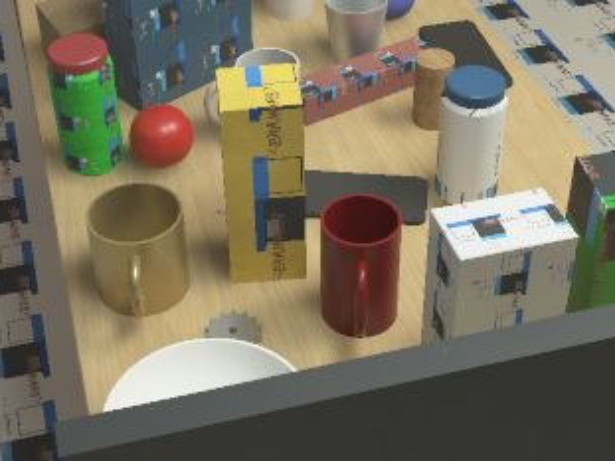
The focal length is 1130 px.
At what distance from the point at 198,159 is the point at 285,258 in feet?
0.72

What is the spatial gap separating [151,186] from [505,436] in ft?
1.84

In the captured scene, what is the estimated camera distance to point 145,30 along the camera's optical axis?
1.23 metres

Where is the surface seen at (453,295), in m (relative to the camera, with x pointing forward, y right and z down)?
(0.884, 0.111, 0.050)

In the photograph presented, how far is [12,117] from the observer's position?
93.67 inches

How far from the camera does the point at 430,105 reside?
1.24 meters

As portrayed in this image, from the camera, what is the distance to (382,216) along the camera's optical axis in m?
1.01

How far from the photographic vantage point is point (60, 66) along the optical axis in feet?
3.67

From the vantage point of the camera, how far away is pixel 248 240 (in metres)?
1.04

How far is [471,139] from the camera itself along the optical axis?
1.10 metres

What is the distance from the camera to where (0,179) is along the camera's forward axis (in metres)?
2.22

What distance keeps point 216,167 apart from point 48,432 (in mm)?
705

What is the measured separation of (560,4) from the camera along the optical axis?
269.8 cm

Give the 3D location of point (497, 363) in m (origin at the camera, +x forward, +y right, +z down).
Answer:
(0.532, 0.086, 0.060)

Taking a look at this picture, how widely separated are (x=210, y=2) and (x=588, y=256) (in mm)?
563

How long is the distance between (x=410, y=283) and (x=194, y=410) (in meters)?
0.59

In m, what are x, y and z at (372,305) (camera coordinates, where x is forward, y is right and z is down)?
(1.002, 0.056, 0.065)
